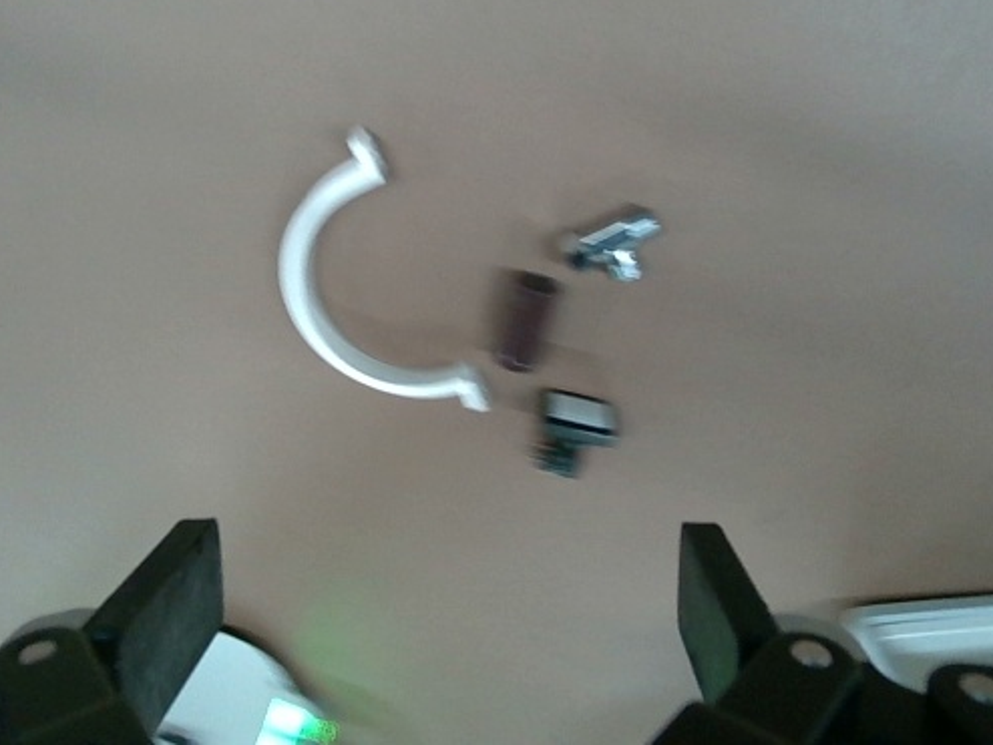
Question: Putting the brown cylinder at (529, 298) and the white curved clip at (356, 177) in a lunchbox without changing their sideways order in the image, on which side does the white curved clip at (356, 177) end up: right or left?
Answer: left

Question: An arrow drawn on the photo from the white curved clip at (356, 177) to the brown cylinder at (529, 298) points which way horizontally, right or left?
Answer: right

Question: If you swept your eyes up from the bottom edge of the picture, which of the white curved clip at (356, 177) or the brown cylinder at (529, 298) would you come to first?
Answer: the brown cylinder

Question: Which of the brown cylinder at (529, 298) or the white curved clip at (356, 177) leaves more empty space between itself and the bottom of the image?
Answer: the white curved clip

